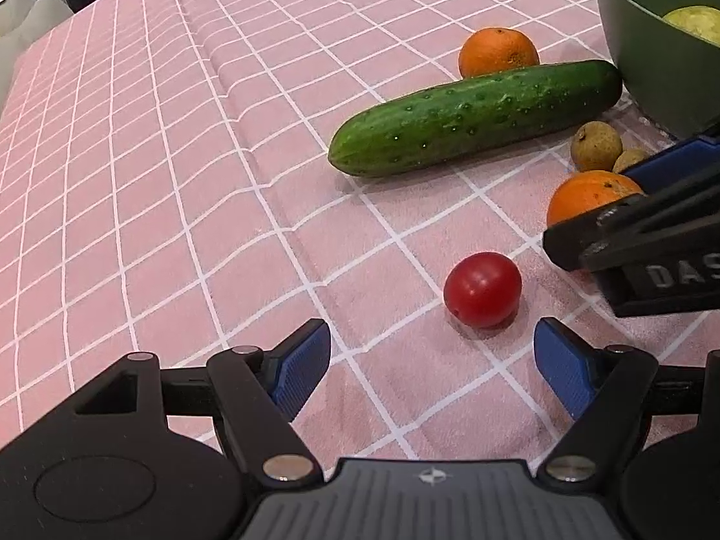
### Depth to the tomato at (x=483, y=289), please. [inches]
6.9 in

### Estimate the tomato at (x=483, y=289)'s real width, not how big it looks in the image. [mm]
30 mm

